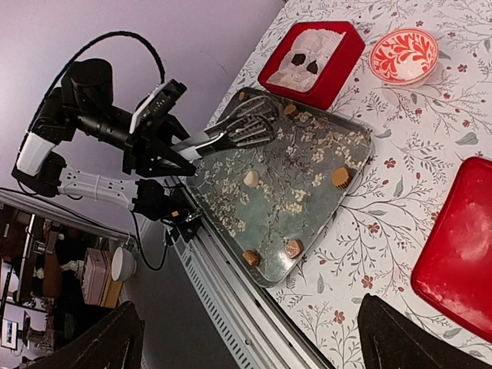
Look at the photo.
Where should a text box go to avoid covering the red box at (332, 78), left or right? Format: JSON
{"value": "left"}

Is the gripper's horizontal pixel coordinate larger or smaller than the red lid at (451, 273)'s, when x is measured from the right edge of the camera image? Format: JSON
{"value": "larger"}

